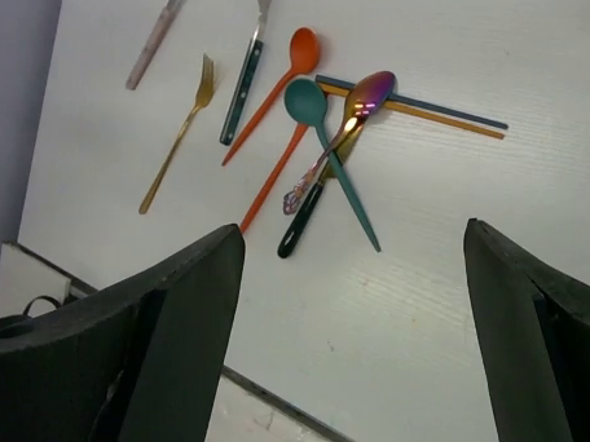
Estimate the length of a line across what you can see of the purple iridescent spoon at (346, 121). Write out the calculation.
Real span ≈ 15.6 cm
Edges: (283, 201), (388, 71)
Span in the image = √((388 − 283)² + (201 − 71)²) = 167 px
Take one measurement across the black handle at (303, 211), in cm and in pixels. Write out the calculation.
Real span ≈ 8.1 cm
Edges: (281, 257), (319, 182)
Span in the image = √((319 − 281)² + (257 − 182)²) = 84 px
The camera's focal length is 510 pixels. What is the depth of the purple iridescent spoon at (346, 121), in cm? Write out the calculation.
Depth = focal length × real span ÷ span in the image = 510 × 15.6 ÷ 167 = 47.6 cm
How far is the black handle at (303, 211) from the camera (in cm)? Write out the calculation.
Depth = focal length × real span ÷ span in the image = 510 × 8.1 ÷ 84 = 49.2 cm
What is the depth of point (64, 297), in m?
0.671
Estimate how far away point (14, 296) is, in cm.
73.4
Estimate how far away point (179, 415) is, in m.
0.100
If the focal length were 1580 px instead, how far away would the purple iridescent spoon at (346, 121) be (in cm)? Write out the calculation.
Depth = focal length × real span ÷ span in the image = 1580 × 15.6 ÷ 167 = 147.6 cm
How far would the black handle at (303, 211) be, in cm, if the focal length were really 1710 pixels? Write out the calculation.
Depth = focal length × real span ÷ span in the image = 1710 × 8.1 ÷ 84 = 164.9 cm
